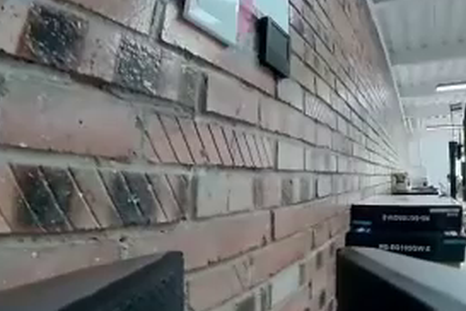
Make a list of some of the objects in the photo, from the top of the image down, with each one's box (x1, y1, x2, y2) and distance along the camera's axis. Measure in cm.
black box: [350, 203, 463, 234], 76.4 cm
black box: [345, 227, 466, 265], 60.2 cm

